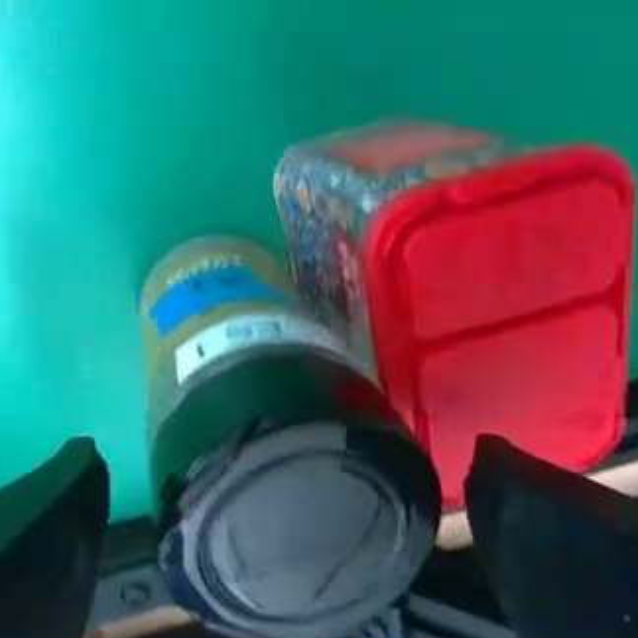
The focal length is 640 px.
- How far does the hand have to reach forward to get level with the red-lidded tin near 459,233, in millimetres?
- The along-axis distance from the fingertips to the red-lidded tin near 459,233 works out to 10 millimetres.
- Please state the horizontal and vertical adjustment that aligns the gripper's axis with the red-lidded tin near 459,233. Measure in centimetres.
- The in-plane displacement from the gripper axis to the red-lidded tin near 459,233 amounts to 2.9 centimetres to the right and 3.9 centimetres up.
